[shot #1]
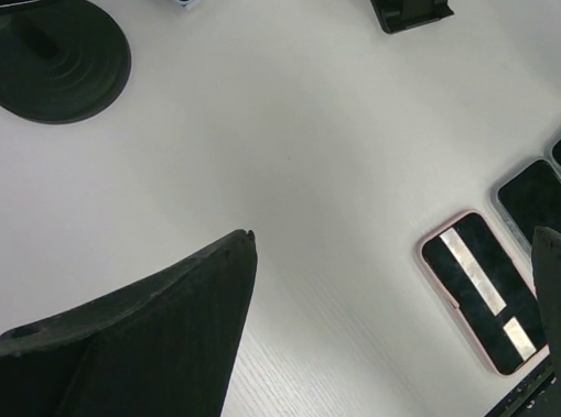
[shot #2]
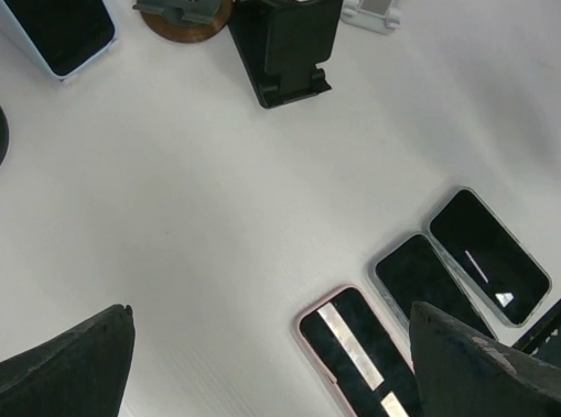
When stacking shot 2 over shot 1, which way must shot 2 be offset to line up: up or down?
up
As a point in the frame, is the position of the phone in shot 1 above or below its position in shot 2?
above
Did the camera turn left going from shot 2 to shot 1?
yes
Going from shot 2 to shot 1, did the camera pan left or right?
left
